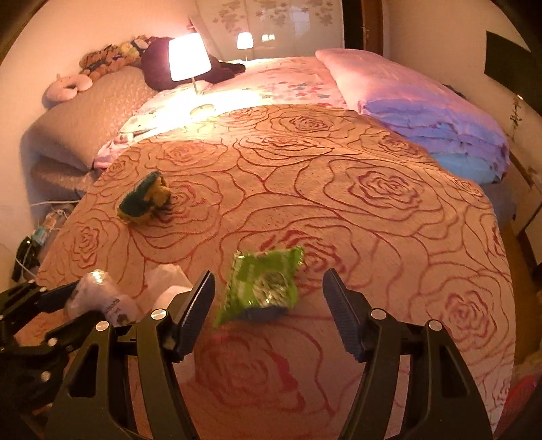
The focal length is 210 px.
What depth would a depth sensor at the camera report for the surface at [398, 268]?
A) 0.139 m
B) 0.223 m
A)
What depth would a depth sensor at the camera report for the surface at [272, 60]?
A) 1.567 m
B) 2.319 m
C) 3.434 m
A)
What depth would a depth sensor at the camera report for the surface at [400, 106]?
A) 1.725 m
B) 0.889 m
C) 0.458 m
C)
